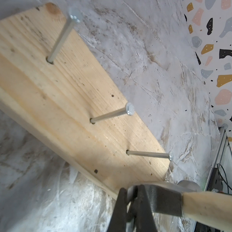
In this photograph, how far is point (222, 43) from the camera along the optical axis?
1.369 ft

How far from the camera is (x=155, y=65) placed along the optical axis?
0.256 m

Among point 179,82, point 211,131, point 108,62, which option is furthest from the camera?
point 211,131

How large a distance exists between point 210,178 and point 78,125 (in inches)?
16.00

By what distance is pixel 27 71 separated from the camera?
3.57 inches

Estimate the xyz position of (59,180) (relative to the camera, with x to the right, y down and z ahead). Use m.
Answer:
(-0.052, 0.056, 0.125)

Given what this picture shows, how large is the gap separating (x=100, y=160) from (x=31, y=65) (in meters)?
0.081

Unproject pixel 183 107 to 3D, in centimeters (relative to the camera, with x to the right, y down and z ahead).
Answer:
(16.4, -1.9, 30.5)

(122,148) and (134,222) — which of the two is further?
(122,148)

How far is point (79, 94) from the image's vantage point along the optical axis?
0.109 meters

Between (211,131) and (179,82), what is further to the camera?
(211,131)

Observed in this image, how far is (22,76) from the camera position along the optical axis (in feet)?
0.290

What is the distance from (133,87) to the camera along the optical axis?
20.7 centimetres

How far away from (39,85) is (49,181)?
0.079m

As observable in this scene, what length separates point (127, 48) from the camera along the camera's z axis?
0.696 feet

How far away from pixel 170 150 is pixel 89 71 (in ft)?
0.677

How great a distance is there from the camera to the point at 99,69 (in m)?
0.126
